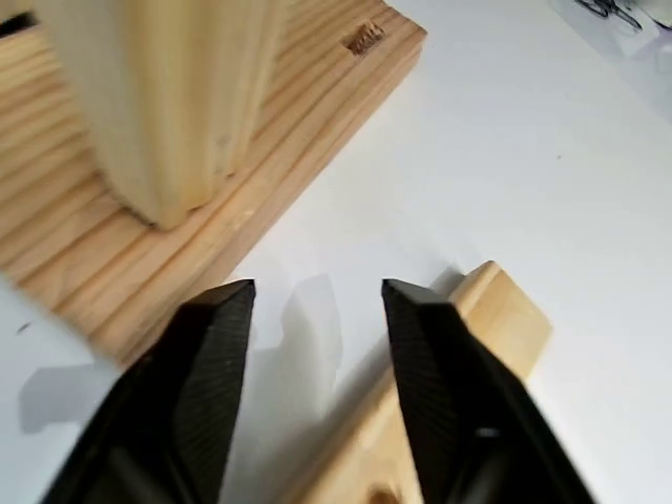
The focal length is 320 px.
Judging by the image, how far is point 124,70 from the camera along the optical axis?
0.200ft

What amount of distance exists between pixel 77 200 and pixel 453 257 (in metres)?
0.151

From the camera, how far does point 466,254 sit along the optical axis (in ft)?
0.509

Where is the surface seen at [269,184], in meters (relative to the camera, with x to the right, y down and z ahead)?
(-0.022, -0.033, 0.123)

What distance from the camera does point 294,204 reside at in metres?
0.142

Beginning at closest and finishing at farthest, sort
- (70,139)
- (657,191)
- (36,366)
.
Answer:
(36,366) < (70,139) < (657,191)

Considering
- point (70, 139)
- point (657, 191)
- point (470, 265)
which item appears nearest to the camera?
point (70, 139)

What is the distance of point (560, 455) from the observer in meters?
0.052

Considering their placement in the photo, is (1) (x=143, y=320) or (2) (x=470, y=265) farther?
(2) (x=470, y=265)

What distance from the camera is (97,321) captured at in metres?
0.092

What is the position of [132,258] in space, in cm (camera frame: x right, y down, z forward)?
(-6.2, -0.4, 10.2)

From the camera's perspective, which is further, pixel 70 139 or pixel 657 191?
pixel 657 191

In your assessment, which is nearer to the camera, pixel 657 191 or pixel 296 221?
pixel 296 221

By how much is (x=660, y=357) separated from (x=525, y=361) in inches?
4.21

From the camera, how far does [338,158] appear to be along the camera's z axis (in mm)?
163

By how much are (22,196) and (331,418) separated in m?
0.123

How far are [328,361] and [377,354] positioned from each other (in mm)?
20

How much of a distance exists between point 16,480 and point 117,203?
8.1 cm

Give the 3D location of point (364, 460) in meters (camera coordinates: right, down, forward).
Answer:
(0.010, 0.052, 0.088)

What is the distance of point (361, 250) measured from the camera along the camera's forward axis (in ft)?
0.459

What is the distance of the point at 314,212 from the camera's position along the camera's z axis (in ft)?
0.468

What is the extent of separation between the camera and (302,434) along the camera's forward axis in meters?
0.100

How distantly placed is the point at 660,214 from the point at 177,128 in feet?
1.045
